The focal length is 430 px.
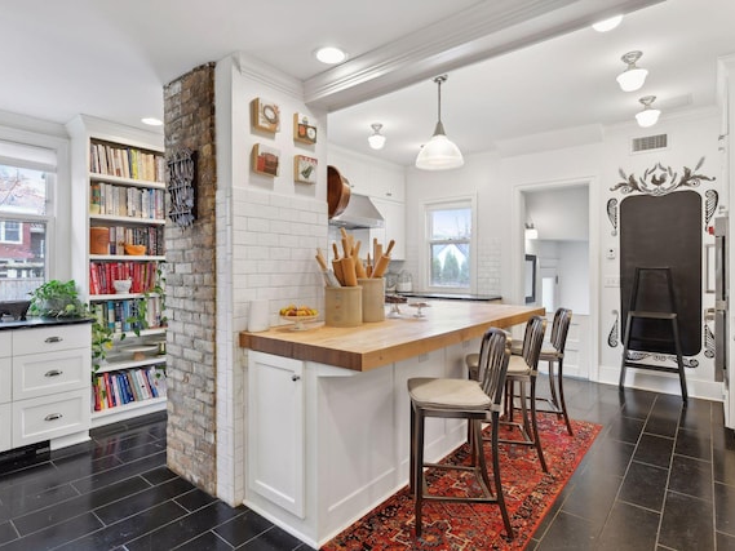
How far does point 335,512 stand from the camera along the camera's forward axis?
81.1 inches

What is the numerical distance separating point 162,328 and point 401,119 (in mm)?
3034

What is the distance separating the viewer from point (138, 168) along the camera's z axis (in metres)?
3.84

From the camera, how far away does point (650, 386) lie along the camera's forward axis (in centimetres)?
440

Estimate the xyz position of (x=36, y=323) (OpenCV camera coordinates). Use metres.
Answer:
(-2.31, 0.33, 2.96)

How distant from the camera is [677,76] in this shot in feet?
11.1

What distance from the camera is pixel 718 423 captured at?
136 inches

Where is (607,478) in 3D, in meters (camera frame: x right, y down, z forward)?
(1.42, 1.20, 2.60)

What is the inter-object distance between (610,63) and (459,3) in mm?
1688

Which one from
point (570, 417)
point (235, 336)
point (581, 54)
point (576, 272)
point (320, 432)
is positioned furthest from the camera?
point (576, 272)

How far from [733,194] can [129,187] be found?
4.88 m

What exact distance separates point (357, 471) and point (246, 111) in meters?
2.04

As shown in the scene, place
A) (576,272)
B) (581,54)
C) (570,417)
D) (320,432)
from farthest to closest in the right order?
(576,272), (570,417), (581,54), (320,432)

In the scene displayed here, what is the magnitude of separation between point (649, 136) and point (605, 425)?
288cm

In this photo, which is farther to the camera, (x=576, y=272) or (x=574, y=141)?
(x=576, y=272)

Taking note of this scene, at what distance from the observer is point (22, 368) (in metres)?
2.88

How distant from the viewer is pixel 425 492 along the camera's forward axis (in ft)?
7.95

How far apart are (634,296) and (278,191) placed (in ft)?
12.3

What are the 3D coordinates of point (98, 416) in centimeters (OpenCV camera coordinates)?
(-217, 114, 344)

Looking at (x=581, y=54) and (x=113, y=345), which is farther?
(x=113, y=345)

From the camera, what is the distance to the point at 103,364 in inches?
141

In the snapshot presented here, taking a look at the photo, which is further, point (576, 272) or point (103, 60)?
point (576, 272)

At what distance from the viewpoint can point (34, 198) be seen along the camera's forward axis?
140 inches
